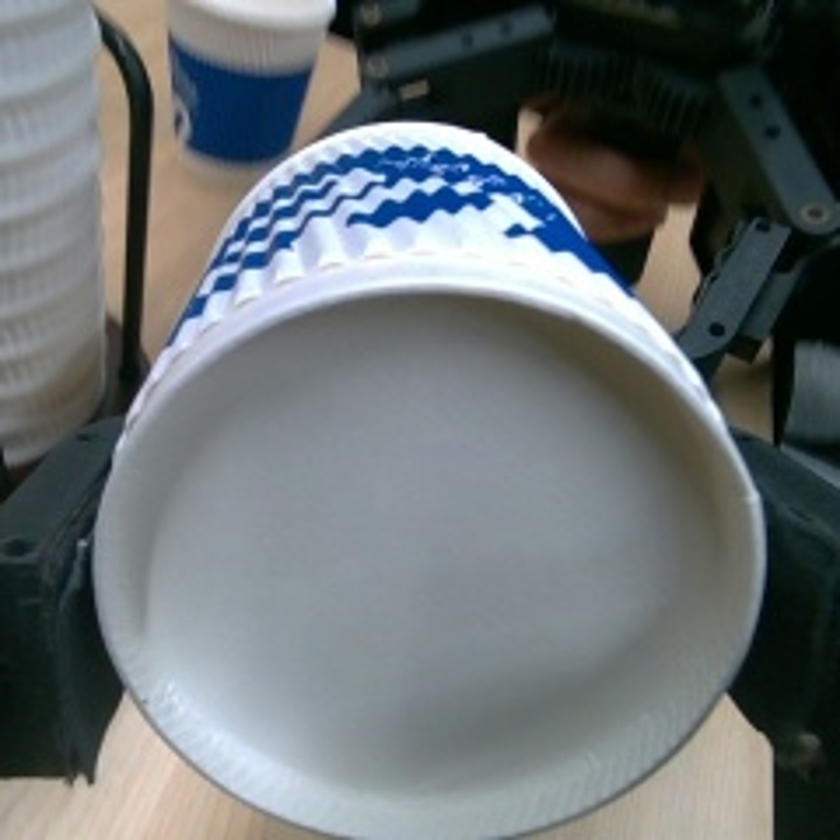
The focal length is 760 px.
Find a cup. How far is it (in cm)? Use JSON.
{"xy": [243, 43], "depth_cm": 33.5}
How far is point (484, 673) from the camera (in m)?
0.076
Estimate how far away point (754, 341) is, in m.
0.145
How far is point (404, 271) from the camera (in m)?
0.060
